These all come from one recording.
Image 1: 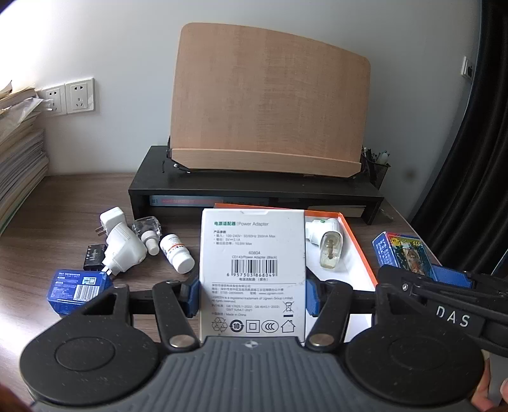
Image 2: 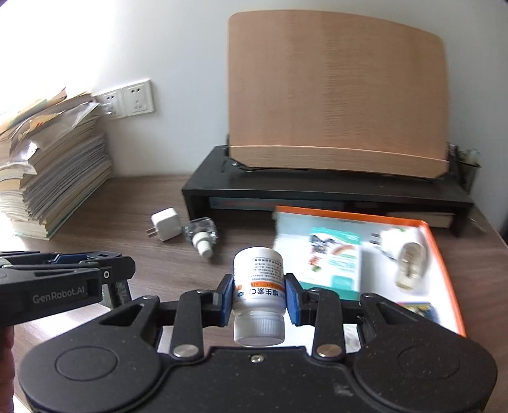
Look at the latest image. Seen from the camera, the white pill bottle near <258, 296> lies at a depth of 11.6 cm.
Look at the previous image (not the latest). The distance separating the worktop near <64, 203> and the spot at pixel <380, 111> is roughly 83.4 cm.
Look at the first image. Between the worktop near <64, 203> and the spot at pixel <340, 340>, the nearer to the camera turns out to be the spot at pixel <340, 340>.
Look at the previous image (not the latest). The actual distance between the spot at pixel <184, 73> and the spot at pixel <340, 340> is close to 42.7 cm.
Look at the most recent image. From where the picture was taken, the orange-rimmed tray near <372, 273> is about 29.0 cm away.
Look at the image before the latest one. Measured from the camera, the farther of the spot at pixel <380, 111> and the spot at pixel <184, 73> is the spot at pixel <380, 111>.
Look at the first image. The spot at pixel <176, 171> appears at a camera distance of 40.6 cm.
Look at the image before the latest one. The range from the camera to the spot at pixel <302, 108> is 40.5 cm.
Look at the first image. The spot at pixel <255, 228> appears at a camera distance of 12.4 cm.
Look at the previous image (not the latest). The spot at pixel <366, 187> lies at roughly 46.4 cm from the camera.
